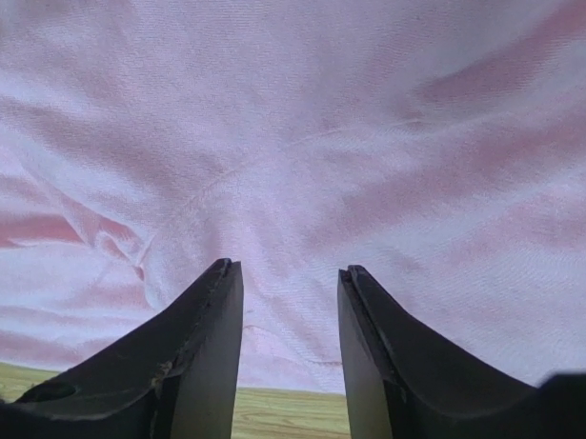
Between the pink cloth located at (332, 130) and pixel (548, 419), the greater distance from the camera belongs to the pink cloth located at (332, 130).
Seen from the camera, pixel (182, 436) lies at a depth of 2.8 inches.
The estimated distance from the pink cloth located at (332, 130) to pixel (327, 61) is 0.9 inches.
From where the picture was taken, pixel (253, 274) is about 9.5 inches away.
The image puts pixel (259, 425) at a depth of 13.4 inches.
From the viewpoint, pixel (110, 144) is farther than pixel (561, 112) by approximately 1.7 inches.
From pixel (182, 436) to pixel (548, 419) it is 1.9 inches.
